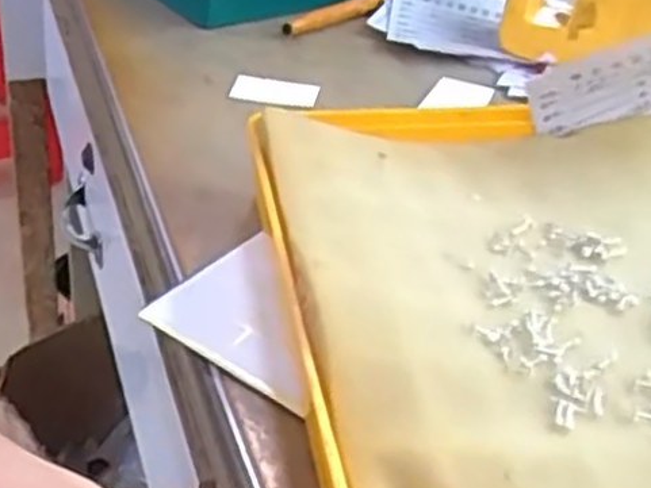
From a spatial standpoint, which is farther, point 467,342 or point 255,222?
point 255,222

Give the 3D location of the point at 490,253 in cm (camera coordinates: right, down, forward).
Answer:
(6.5, 0.3, 38.2)

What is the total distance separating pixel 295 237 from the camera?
1.162ft

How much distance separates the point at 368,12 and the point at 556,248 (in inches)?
12.66

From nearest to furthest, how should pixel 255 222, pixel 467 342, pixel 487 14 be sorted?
pixel 467 342 < pixel 255 222 < pixel 487 14

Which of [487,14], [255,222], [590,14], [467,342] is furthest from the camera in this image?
[487,14]

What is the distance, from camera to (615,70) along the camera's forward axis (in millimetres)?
435

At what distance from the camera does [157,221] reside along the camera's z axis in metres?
0.435

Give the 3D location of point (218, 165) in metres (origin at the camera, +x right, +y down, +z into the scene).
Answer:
(-0.056, -0.041, 0.474)

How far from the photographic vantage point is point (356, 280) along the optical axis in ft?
1.117

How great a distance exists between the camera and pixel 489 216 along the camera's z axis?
40.3cm

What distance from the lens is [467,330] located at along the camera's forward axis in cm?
33.7

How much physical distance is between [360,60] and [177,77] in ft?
0.401

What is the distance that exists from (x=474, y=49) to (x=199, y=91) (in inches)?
7.49

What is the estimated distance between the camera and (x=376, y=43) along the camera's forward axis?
624 mm

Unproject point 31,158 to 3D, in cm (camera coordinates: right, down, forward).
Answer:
(-33.0, -9.6, 100.1)

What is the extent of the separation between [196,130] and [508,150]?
0.169m

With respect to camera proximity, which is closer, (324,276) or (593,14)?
(324,276)

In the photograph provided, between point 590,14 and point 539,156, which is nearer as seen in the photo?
point 539,156

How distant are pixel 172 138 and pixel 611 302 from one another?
246 mm

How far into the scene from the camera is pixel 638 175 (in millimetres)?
444

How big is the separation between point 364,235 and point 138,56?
0.916 ft

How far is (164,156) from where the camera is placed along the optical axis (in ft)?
1.581
